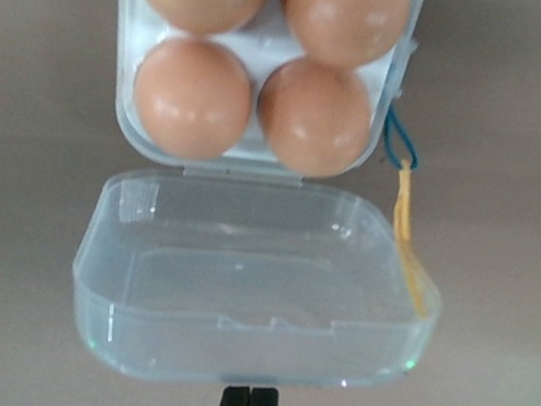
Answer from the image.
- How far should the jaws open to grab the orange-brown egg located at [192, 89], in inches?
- My estimate is 1.6 in.
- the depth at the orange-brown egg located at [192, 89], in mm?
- Close to 186 mm.
